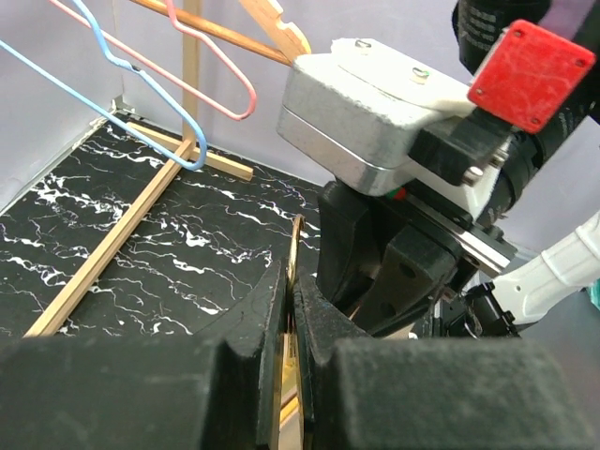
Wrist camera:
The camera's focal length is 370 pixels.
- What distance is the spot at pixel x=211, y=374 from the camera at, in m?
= 0.03
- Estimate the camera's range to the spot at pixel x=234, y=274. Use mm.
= 601
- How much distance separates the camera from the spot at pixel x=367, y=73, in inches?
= 4
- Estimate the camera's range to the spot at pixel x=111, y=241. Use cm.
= 54
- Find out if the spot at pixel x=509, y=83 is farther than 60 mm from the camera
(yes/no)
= yes
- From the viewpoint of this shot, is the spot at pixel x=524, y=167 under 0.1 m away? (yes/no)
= no
